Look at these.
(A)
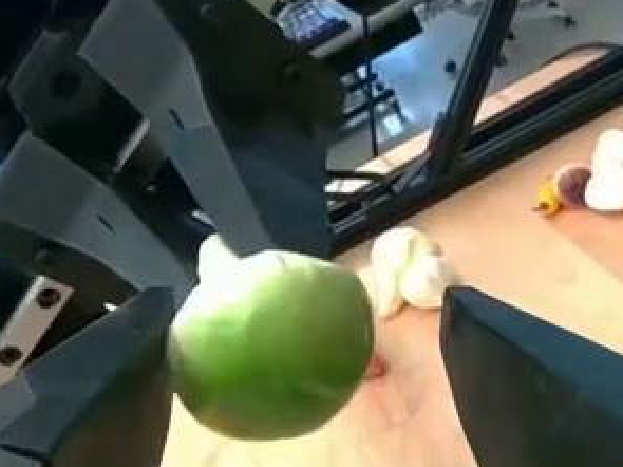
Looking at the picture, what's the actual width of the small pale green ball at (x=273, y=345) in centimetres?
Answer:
Around 2.8cm.
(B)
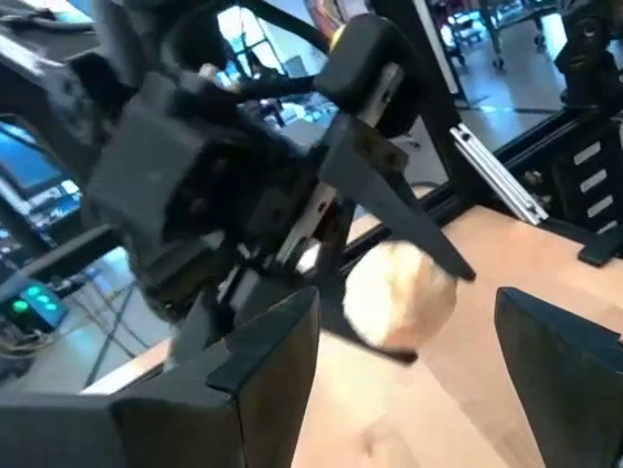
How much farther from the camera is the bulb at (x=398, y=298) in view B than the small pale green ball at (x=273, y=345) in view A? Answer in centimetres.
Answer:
6.8cm.
